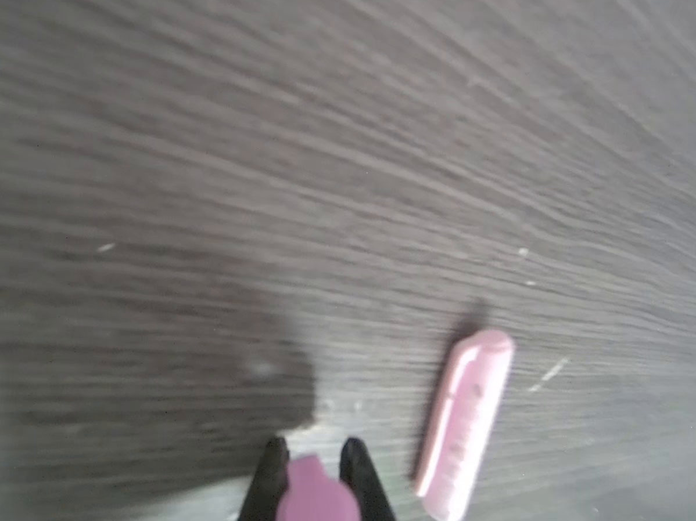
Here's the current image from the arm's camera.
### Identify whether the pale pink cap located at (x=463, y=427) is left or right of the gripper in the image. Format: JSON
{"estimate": "right"}

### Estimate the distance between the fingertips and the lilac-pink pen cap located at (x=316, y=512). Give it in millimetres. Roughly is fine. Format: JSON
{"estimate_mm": 35}

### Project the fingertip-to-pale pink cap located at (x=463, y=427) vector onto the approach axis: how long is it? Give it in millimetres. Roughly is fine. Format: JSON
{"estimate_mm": 19}

